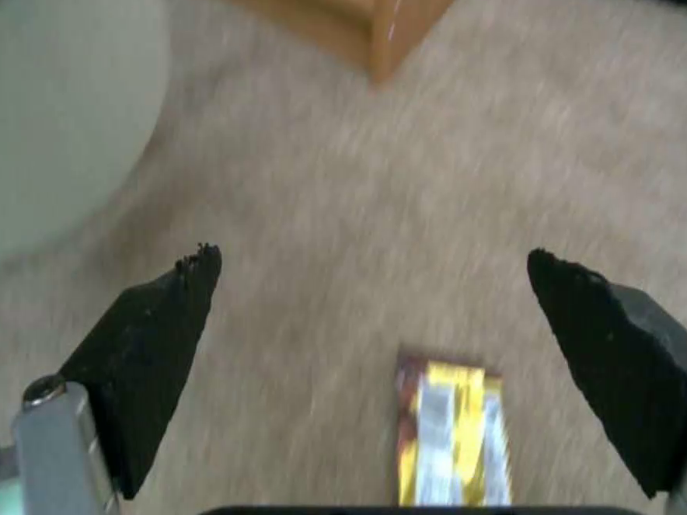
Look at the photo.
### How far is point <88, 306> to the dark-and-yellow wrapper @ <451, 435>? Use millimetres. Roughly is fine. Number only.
293

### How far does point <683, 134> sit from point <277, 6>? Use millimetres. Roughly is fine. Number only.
498

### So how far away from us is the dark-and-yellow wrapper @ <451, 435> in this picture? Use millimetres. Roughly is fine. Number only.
252

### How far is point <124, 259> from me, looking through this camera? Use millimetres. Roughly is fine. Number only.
332

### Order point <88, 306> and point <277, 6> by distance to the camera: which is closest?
point <88, 306>

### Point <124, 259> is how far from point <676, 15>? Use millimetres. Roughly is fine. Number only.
774

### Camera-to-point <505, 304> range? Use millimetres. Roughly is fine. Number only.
317

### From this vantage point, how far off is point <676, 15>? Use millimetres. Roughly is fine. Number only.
560

